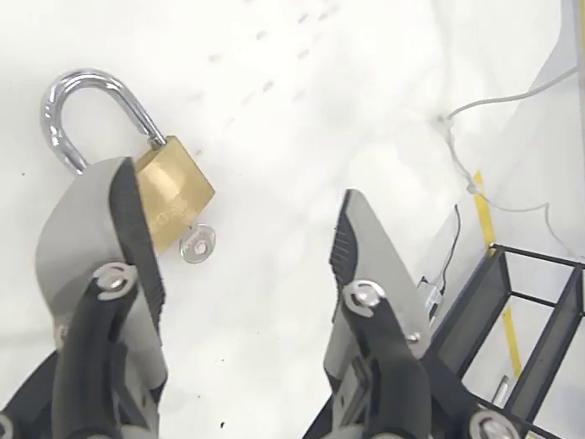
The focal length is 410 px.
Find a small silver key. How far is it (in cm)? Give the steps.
Position in the image: (195, 246)
Endpoints: (185, 261), (211, 227)
Apparent size = √((211 - 185)² + (261 - 227)²) = 43 px
Real size ≈ 2.0 cm
Depth = focal length · real size / apparent size = 410 · 2.0 / 43 = 19.1 cm
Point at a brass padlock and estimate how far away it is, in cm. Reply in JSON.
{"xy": [174, 191], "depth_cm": 16.8}
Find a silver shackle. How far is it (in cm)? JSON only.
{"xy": [83, 111], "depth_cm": 15.4}
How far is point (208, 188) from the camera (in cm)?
17.9
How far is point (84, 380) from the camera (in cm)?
7.2
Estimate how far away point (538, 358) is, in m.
1.548
